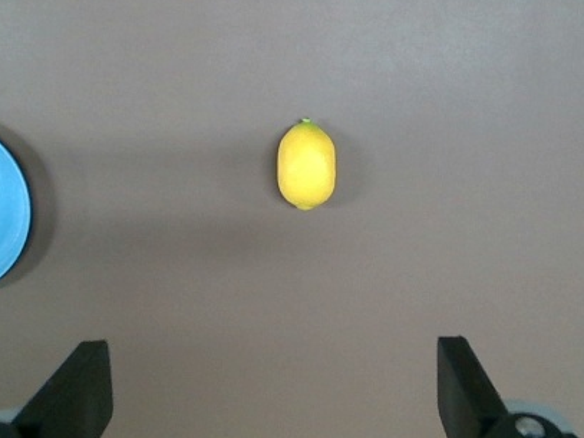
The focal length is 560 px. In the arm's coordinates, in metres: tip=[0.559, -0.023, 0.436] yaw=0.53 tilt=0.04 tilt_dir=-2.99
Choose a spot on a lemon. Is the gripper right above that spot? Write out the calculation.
Lemon: pixel (309, 164)
Going straight down, the gripper lands at: (311, 165)
Error right in the picture ≈ -0.003 m
Error up in the picture ≈ 0.002 m
Picture right, in the arm's axes = (cos(yaw), sin(yaw)) = (cos(0.53), sin(0.53)) = (0.863, 0.506)
Picture up, in the arm's axes = (-sin(yaw), cos(yaw)) = (-0.506, 0.863)
Move = error right × picture right + error up × picture up = -0.003 × (0.863, 0.506) + 0.002 × (-0.506, 0.863) = (-0.004, 0.000) m
New position = tip + move = (0.559, -0.023) + (-0.004, 0.000) = (0.555, -0.023) m
Distance to move = √((-0.004)² + 0.000²) = 0.004 m
Lined up (within 0.02 m)? 0.004 < 0.02, so yes
